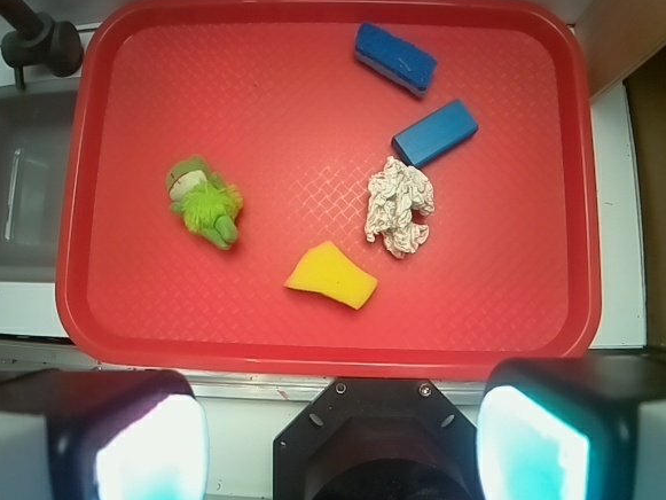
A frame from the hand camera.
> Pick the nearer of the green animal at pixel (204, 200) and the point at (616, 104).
the green animal at pixel (204, 200)
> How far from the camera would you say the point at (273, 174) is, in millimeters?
about 302mm
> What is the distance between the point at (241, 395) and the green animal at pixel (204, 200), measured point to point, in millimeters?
about 149mm
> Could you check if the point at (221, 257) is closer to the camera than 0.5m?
yes
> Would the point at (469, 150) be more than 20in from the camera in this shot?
no
